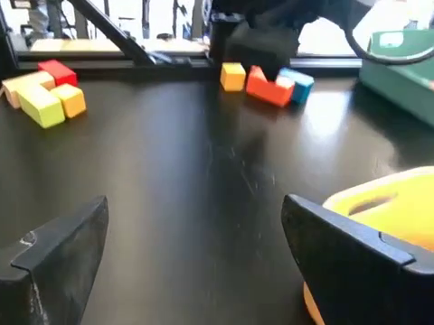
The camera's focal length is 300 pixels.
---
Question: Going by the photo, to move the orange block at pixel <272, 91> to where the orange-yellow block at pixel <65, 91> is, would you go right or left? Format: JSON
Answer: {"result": "left"}

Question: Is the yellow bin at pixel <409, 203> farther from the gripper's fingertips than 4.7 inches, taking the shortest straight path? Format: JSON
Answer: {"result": true}

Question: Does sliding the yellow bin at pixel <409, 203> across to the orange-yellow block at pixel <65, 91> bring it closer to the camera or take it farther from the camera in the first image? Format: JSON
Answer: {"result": "farther"}

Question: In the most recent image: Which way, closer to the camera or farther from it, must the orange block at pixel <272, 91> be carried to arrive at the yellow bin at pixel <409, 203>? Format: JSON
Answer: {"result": "closer"}

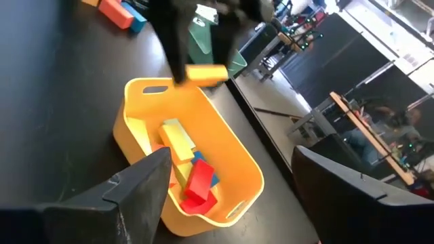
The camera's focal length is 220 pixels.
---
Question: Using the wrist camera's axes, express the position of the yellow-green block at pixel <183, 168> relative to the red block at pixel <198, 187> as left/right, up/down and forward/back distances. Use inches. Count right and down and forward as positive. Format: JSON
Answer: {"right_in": -0.9, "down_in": -0.8, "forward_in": 0.9}

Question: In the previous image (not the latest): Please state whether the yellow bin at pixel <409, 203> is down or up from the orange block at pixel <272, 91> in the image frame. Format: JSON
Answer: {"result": "down"}

